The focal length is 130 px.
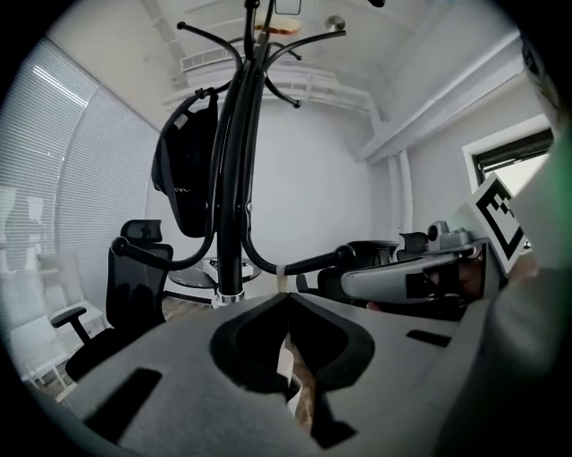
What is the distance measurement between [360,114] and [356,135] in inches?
15.56

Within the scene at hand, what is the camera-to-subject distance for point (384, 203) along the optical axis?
159.1cm

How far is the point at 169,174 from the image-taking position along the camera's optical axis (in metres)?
0.121

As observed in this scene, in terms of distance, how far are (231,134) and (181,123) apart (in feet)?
0.449

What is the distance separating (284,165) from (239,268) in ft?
5.343

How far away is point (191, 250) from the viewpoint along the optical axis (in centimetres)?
146.2

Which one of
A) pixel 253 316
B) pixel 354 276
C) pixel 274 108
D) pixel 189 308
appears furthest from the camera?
pixel 274 108

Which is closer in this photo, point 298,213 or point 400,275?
point 400,275

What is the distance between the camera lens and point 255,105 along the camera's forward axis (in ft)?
0.500

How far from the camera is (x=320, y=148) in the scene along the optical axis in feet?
5.171

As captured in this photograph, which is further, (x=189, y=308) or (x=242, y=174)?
(x=189, y=308)

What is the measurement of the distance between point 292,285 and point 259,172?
143.2 cm

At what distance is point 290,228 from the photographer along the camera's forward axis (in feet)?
5.107

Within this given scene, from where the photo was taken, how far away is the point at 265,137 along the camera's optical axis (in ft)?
5.194

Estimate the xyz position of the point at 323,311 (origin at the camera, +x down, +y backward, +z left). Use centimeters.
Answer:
(5.1, -7.2, -2.2)

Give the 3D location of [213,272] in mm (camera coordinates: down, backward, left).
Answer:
(291, -770, 462)

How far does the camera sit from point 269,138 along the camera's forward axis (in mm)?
1583

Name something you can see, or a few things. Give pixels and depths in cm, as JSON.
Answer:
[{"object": "black bag", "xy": [183, 174], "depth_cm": 21.4}, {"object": "pale strap", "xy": [279, 271], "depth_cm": 14.3}]
